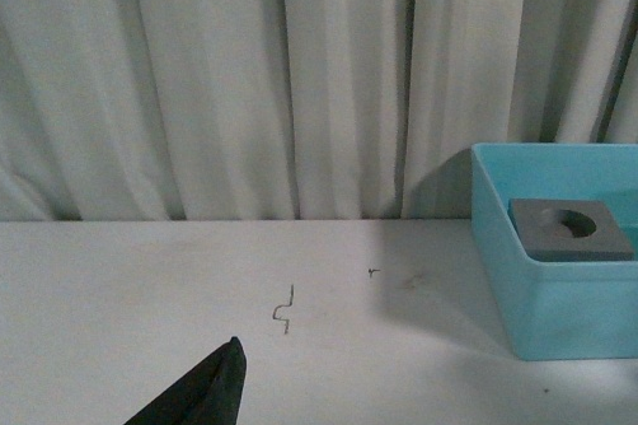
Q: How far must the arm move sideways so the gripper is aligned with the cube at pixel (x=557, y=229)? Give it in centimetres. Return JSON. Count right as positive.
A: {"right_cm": 14.0}
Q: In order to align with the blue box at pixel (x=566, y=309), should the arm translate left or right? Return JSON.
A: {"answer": "right"}
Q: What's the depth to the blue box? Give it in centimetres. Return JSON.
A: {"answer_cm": 38.7}
